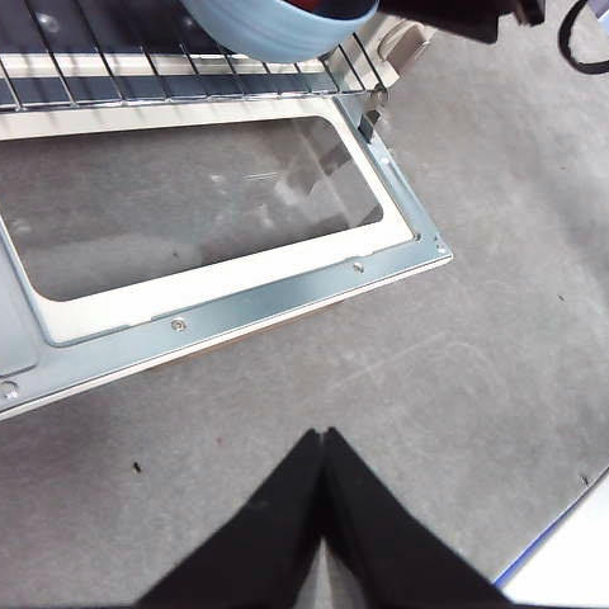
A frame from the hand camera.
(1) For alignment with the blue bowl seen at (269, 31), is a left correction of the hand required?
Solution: yes
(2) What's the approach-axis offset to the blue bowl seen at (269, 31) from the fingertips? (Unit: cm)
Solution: around 22.1cm
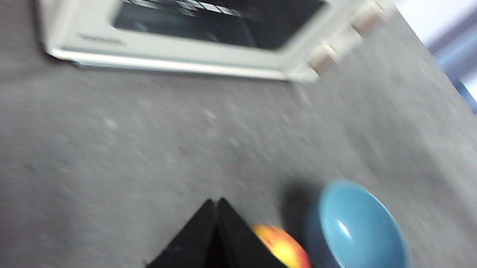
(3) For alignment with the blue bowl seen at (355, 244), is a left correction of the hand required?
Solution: no
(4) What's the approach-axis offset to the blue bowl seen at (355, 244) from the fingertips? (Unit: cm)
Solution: around 26.3cm
